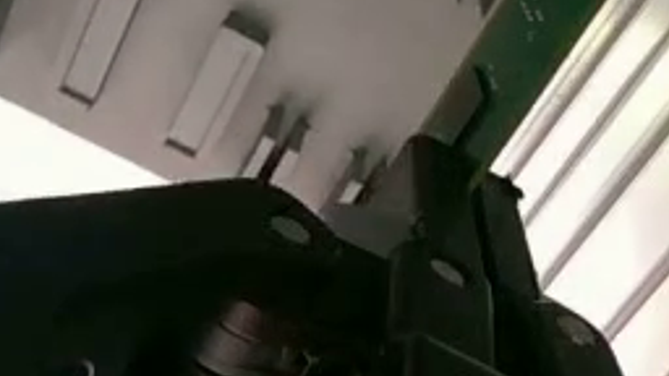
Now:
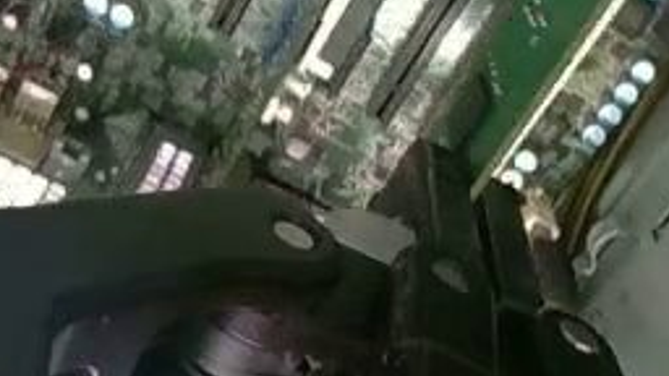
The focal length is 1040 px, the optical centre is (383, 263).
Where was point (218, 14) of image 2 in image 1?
out of view
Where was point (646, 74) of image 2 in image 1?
out of view
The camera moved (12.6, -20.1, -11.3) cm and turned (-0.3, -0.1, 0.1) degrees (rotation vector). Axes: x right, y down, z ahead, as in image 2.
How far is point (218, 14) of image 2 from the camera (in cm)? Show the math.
Same point in image 1: out of view, so can't triangulate
Estimated depth ≈ 34.0 cm
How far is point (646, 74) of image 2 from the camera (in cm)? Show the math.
Same point in image 1: out of view, so can't triangulate
Estimated depth ≈ 34.5 cm
